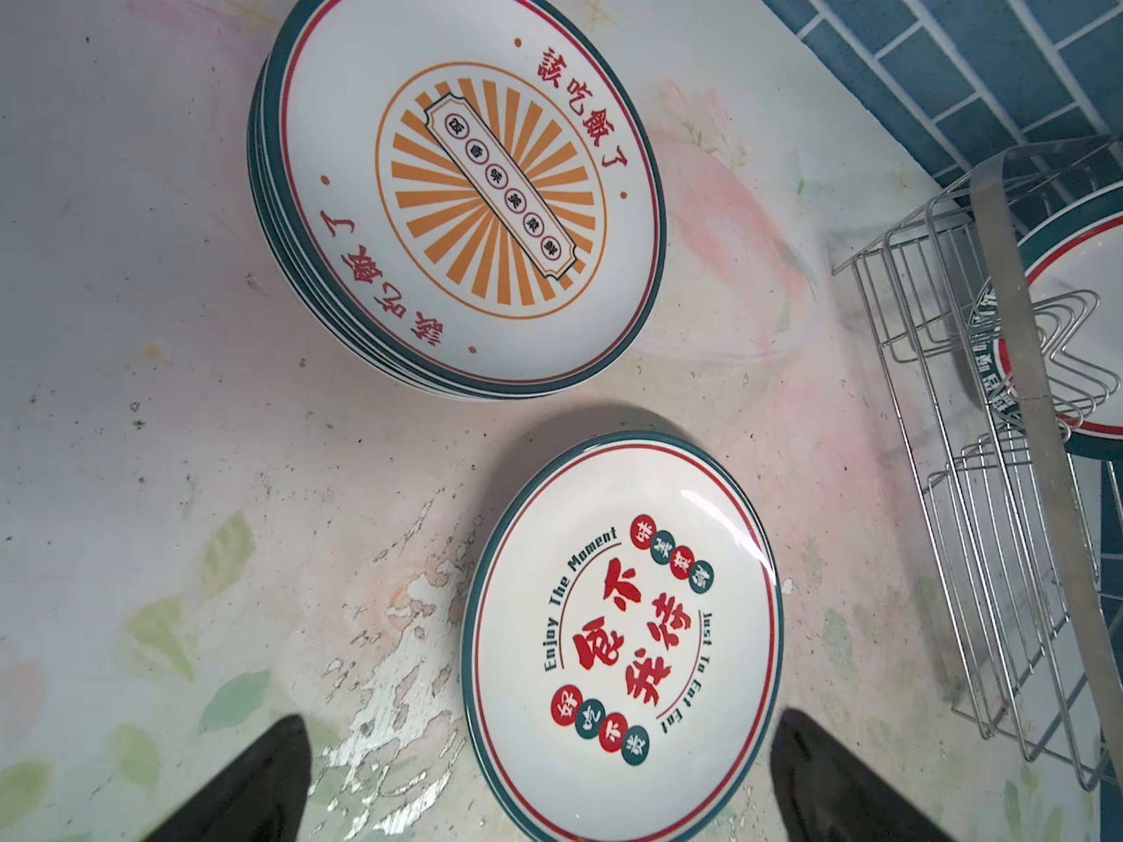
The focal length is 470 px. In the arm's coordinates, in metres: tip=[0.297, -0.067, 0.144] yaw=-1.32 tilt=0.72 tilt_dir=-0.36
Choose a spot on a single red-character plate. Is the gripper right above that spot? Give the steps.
Single red-character plate: pixel (623, 633)
Where the gripper would land: (397, 612)
Offset right in the image ≈ 0.122 m
Offset up in the image ≈ -0.022 m
Image right, in the arm's axes = (cos(yaw), sin(yaw)) = (cos(-1.32), sin(-1.32)) = (0.248, -0.969)
Image up, in the arm's axes = (-sin(yaw), cos(yaw)) = (0.969, 0.248)
Move = offset right * image right + offset up * image up = 0.122 * (0.248, -0.969) + (-0.022) * (0.969, 0.248) = (0.009, -0.124) m
Target = tip + move = (0.297, -0.067) + (0.009, -0.124) = (0.306, -0.191) m
Length of the move = sqrt(0.009^2 + (-0.124)^2) = 0.124 m
Lined up (within 0.02 m)? 0.124 >= 0.02, so no
